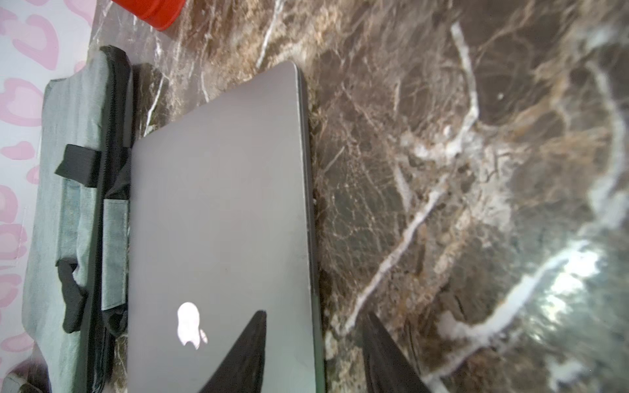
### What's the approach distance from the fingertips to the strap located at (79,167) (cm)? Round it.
~15 cm

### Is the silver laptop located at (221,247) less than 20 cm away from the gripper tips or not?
yep

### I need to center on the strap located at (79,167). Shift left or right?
left

